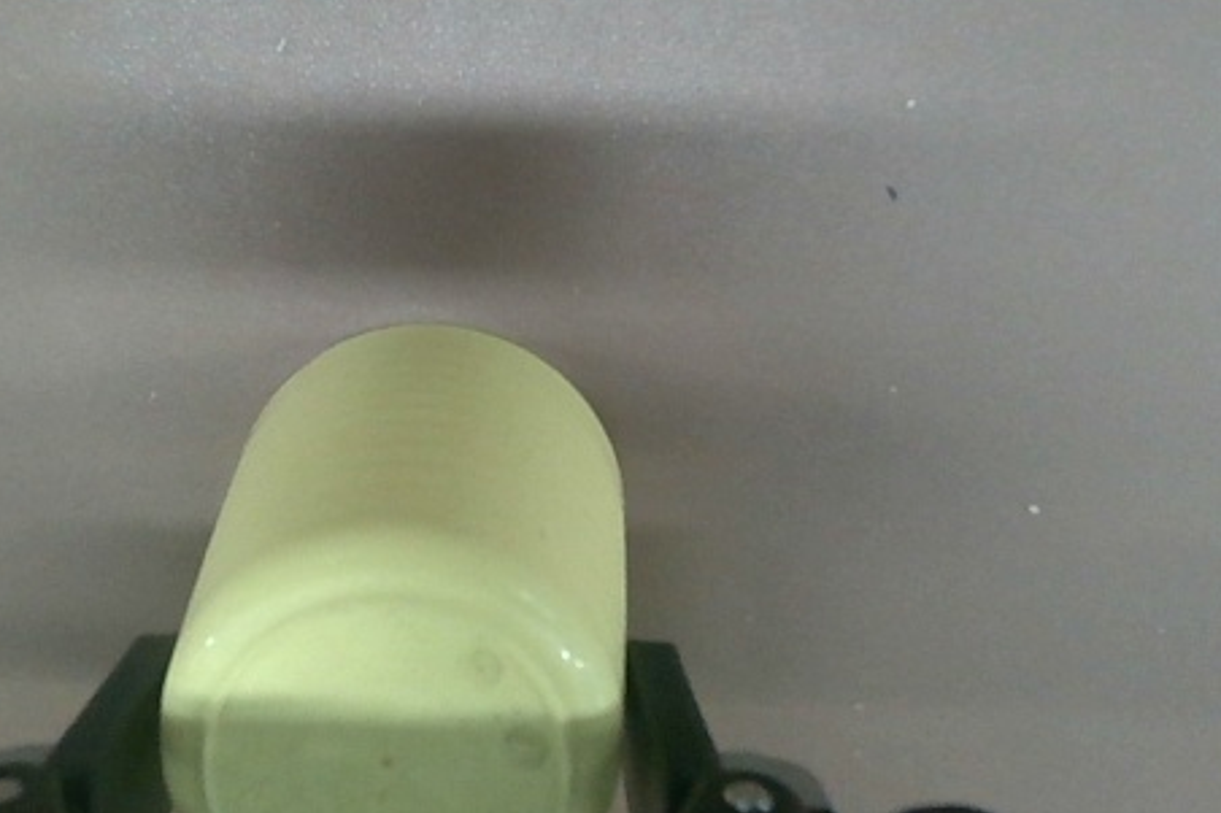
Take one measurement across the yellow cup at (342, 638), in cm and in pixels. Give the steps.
Actual size ~ 5.7 cm
Opposite edges: (179, 638), (622, 638)
Size in pixels = 622 - 179 = 443 px
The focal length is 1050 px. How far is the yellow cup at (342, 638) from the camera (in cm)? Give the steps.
Distance from the camera = focal length * actual size / size in pixels = 1050 * 5.7 / 443 = 13.5 cm
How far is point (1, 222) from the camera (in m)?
0.194
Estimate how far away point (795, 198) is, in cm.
19.3
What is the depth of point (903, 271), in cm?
19.5
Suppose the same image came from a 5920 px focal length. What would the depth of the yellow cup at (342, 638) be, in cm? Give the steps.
Distance from the camera = focal length * actual size / size in pixels = 5920 * 5.7 / 443 = 76.2 cm
